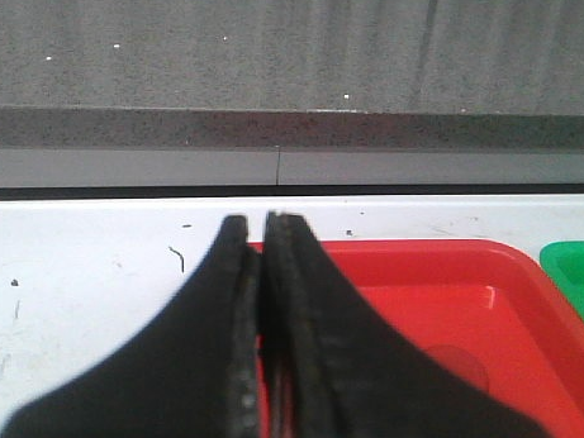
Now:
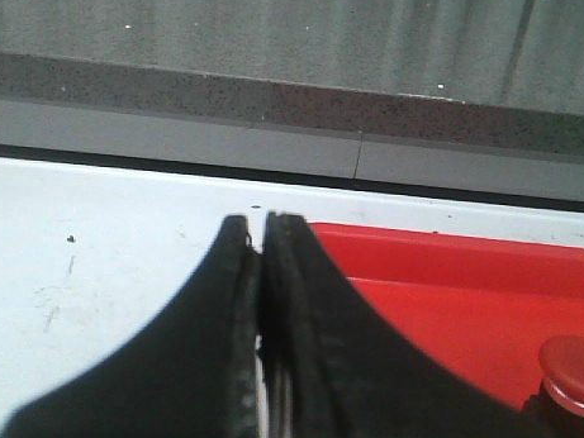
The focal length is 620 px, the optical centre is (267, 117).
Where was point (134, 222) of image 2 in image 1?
[73, 256]
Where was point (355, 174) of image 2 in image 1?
[277, 180]
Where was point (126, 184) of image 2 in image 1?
[62, 216]
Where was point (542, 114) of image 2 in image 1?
[436, 116]
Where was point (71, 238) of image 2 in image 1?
[14, 282]
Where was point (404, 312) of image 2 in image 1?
hidden
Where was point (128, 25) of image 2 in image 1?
[49, 57]
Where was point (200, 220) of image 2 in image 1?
[135, 247]
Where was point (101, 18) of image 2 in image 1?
[22, 49]
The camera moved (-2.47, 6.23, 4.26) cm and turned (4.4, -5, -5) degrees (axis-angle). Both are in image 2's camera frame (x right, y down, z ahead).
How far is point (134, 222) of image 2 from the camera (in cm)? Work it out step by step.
Match in image 1: (73, 256)
Lens distortion: small
Corrected for the turn = (73, 256) rotated by (-4.4, 5, 5) degrees = (115, 288)
Parallax in y = 288 − 222 = 66 px
Pixels from centre = 288 − 117 = 171 px
Depth = (focal length × move down − pixels from centre × move ahead) ÷ parallax = (620 × 6.23 − 171 × 4.26) ÷ 66 = (3862.6 − 728.46) ÷ 66 = 3134.14 ÷ 66 = 47.5 cm
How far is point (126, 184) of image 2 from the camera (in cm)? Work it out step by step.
Match in image 1: (62, 216)
Lens distortion: small
Corrected for the turn = (62, 216) rotated by (-4.4, 5, 5) degrees = (108, 247)
Parallax in y = 247 − 184 = 63 px
Pixels from centre = 247 − 117 = 130 px
Depth = (focal length × move down − pixels from centre × move ahead) ÷ parallax = (620 × 6.23 − 130 × 4.26) ÷ 63 = (3862.6 − 553.8) ÷ 63 = 3308.8 ÷ 63 = 52.5 cm
